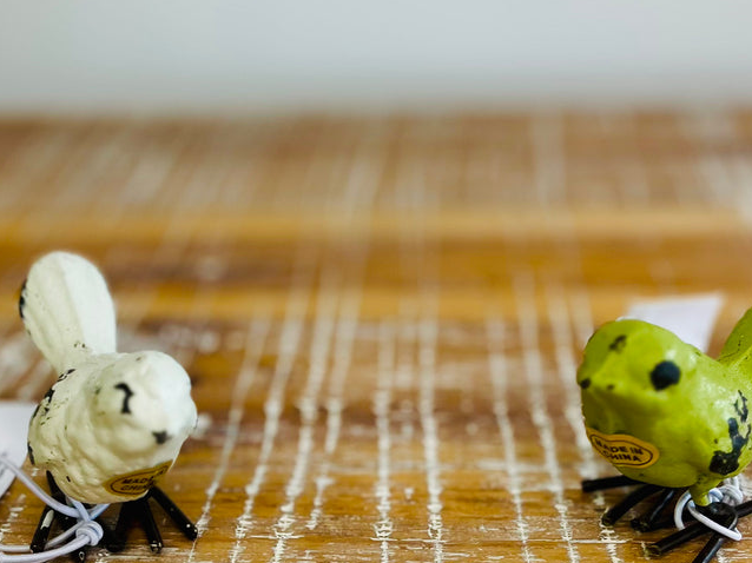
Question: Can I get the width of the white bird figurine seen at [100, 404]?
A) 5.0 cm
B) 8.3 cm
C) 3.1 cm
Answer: C

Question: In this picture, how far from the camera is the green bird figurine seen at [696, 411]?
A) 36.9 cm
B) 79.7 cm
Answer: A

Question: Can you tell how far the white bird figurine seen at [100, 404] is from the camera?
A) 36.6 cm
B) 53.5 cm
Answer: A

